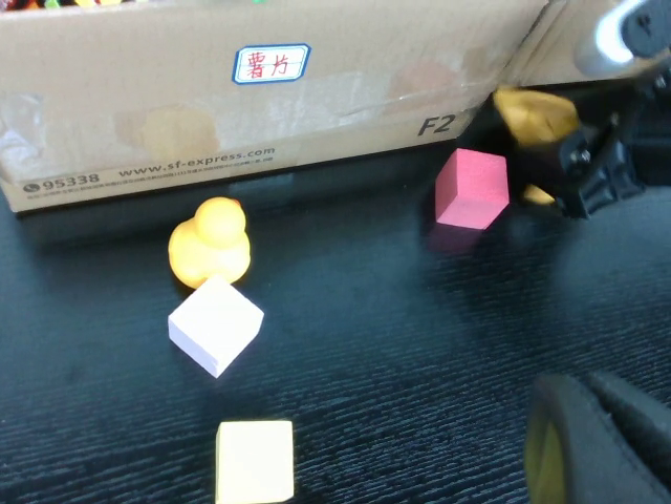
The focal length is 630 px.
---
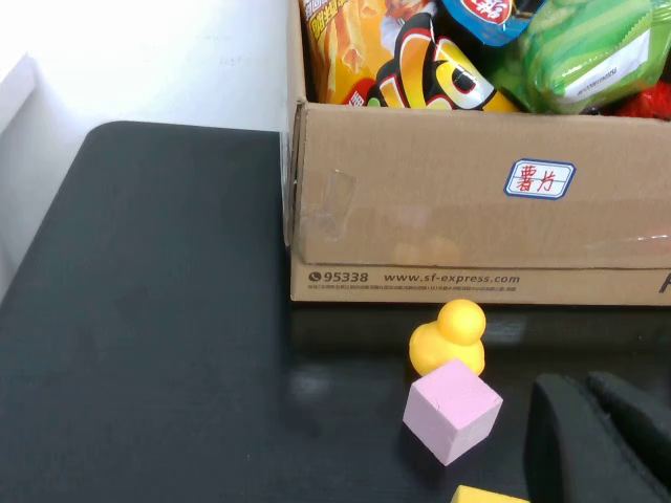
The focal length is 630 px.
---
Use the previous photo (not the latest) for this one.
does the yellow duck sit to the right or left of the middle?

left

